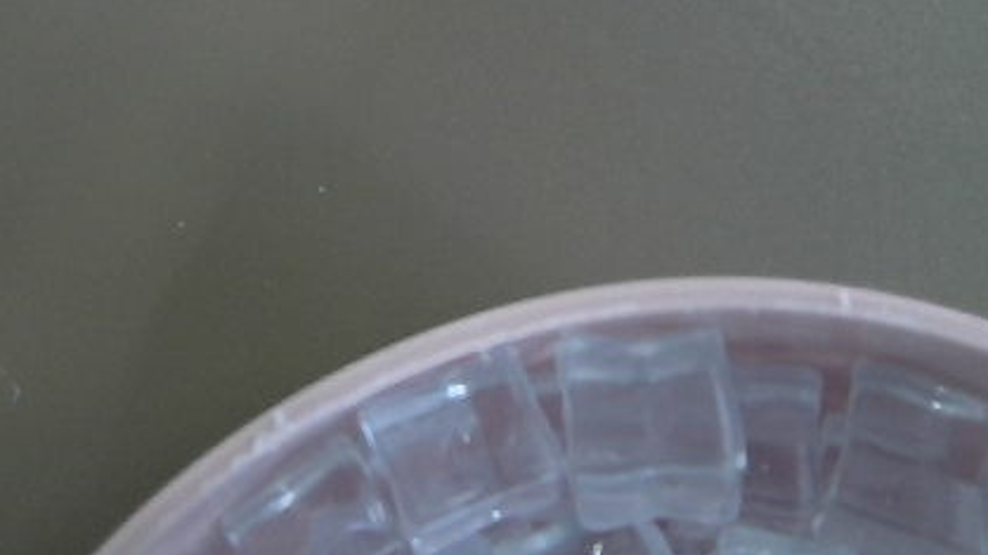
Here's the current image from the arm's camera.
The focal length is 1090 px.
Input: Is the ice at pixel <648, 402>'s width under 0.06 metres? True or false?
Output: True.
